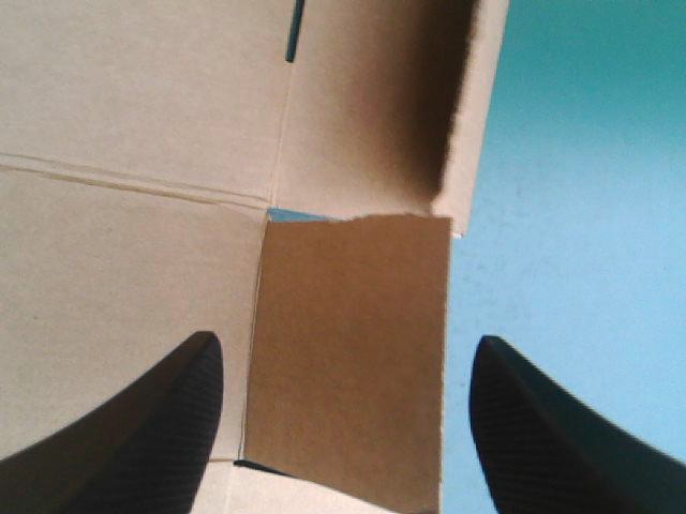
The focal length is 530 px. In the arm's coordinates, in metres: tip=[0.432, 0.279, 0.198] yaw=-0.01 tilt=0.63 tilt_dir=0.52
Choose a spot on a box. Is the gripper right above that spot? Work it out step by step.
Box: at (161, 120)
Where the gripper would land: (211, 300)
Offset right in the picture ~ -0.019 m
Offset up in the picture ~ 0.066 m
Picture right, in the arm's axes = (cos(yaw), sin(yaw)) = (cos(-0.01), sin(-0.01)) = (1.000, -0.010)
Picture up, in the arm's axes = (-sin(yaw), cos(yaw)) = (0.010, 1.000)
Move = offset right * picture right + offset up * picture up = -0.019 * (1.000, -0.010) + 0.066 * (0.010, 1.000) = (-0.018, 0.066) m
Target = tip + move = (0.432, 0.279) + (-0.018, 0.066) = (0.414, 0.345) m
Distance to move = sqrt((-0.018)**2 + 0.066**2) = 0.068 m
Lined up (within 0.02 m)? 0.068 >= 0.02, so no
